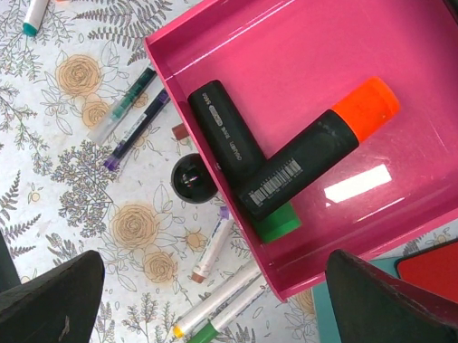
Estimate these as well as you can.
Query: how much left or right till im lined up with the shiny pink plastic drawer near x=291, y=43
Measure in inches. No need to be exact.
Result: 2 inches right, more or less.
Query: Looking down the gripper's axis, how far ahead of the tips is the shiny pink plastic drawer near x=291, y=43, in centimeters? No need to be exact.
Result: The shiny pink plastic drawer near x=291, y=43 is 15 centimeters ahead.
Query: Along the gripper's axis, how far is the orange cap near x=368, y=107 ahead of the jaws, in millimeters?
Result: Around 104 millimeters forward.
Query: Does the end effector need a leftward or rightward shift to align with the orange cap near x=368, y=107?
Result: Right for the orange cap near x=368, y=107.
